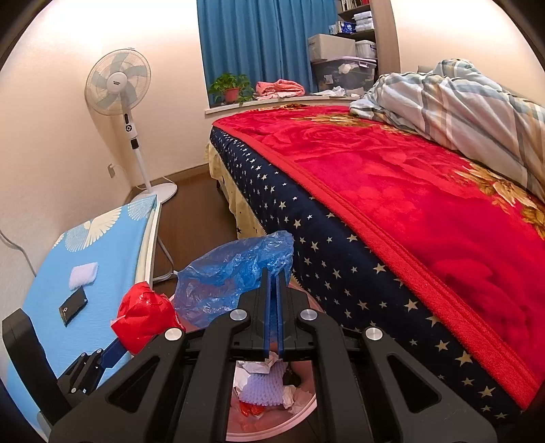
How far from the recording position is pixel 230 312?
7.8cm

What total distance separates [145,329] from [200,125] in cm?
158.8

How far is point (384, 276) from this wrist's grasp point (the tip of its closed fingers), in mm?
86

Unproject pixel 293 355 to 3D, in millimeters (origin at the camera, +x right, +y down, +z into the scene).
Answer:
(8, 48, 65)

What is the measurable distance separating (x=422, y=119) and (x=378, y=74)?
202.3 centimetres

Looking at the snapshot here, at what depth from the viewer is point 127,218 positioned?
49.3 centimetres

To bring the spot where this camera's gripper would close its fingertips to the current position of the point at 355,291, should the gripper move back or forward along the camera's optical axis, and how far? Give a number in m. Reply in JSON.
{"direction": "forward", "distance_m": 0.038}

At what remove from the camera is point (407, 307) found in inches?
4.62

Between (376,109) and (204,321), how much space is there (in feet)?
2.678

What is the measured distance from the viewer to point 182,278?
12.8cm

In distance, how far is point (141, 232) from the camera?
0.406 meters

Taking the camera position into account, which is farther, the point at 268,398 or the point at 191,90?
the point at 191,90

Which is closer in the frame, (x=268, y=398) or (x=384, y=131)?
(x=268, y=398)

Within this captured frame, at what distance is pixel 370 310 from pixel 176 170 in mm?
1683

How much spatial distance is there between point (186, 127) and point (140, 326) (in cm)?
157.5

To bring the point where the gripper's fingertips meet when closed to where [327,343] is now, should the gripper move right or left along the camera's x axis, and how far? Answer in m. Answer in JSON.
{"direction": "right", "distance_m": 0.018}

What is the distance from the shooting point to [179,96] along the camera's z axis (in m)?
1.228

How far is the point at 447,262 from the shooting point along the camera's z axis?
0.114 metres

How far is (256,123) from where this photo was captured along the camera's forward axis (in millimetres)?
633

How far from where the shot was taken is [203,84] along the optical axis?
125.0 cm

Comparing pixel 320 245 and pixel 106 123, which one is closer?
pixel 320 245

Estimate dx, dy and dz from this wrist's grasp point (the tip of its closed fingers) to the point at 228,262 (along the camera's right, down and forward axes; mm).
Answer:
(-29, -12, 3)

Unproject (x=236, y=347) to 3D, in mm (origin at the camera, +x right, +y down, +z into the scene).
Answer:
(-13, 44, 65)

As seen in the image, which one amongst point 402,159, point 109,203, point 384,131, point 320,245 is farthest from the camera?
point 109,203

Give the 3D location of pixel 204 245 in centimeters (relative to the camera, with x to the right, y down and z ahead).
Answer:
(-31.3, 10.1, 93.5)

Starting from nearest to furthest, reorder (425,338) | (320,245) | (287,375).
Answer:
(425,338) < (320,245) < (287,375)

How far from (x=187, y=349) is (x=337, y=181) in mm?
231
